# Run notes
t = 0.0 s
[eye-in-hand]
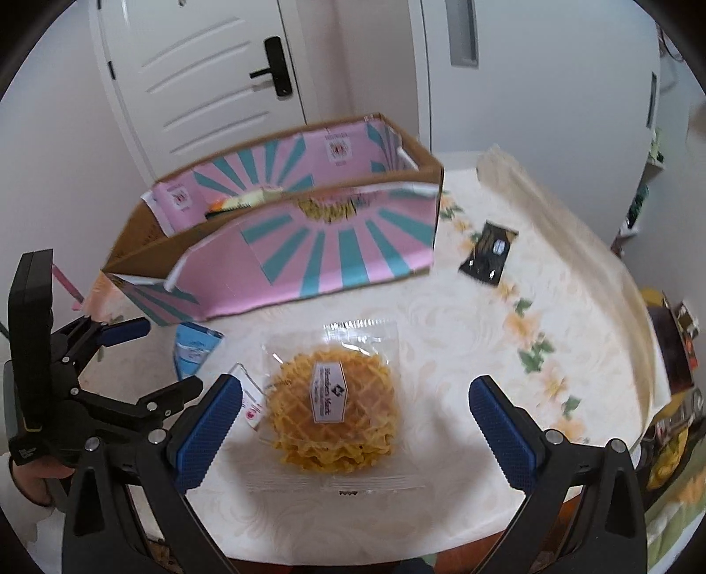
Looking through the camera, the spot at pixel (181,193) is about 29.2 cm away.
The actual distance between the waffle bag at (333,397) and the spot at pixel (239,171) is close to 29.1 cm.
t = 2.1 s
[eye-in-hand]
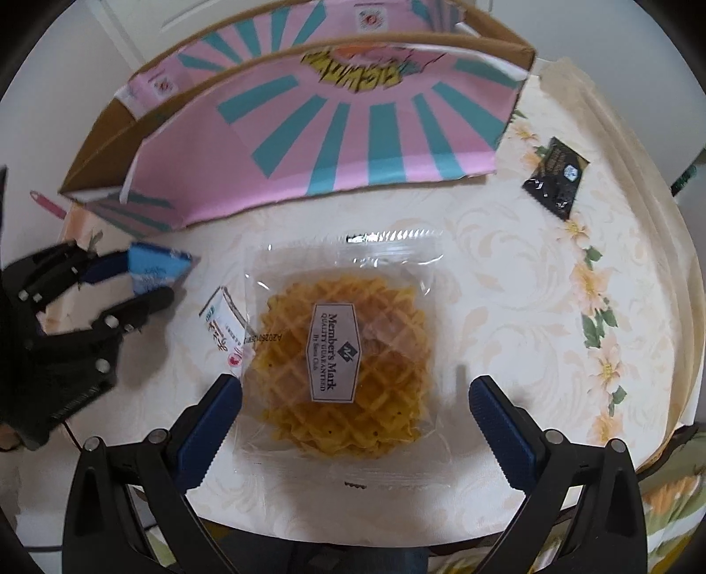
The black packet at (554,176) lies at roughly 14.3 cm from the camera.
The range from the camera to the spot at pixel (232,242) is 16.8 cm.
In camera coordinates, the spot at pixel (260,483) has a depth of 12.1 cm.
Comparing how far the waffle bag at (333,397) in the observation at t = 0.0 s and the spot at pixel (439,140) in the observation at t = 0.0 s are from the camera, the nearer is the waffle bag at (333,397) in the observation at t = 0.0 s.
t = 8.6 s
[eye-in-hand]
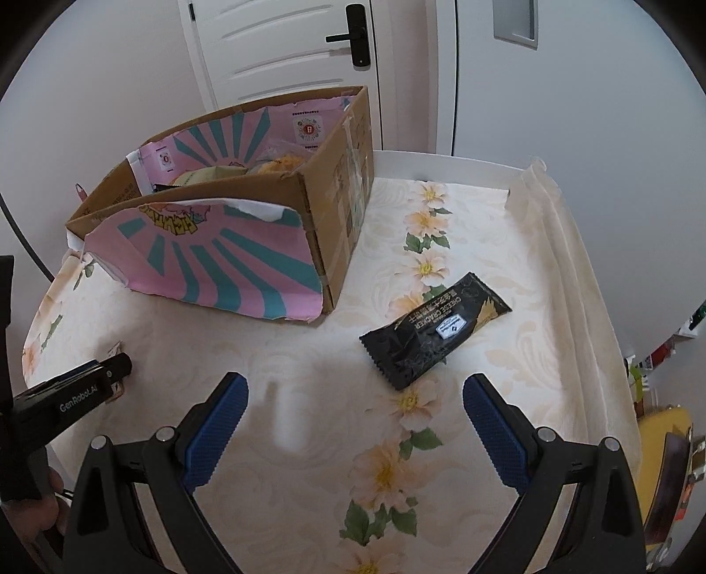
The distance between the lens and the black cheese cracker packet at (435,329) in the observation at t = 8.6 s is 15.4 cm.
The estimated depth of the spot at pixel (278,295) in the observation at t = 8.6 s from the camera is 16.5 cm.
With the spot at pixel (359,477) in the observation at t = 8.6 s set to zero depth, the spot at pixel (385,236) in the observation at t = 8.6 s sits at 10.4 cm.
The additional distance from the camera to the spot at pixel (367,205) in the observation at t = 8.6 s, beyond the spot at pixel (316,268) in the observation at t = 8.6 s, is 10.5 cm.
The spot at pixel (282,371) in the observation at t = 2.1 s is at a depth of 10.9 cm.
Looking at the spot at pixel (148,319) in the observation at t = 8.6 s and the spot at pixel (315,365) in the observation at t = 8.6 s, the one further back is the spot at pixel (148,319) in the observation at t = 8.6 s.
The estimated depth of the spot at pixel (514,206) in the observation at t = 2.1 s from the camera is 14.8 cm.
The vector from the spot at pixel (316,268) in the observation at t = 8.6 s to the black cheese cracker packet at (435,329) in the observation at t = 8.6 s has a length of 7.6 cm.
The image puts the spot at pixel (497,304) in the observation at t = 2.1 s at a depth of 13.3 cm.
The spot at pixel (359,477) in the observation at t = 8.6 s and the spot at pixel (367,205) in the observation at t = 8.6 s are 22.1 cm apart.
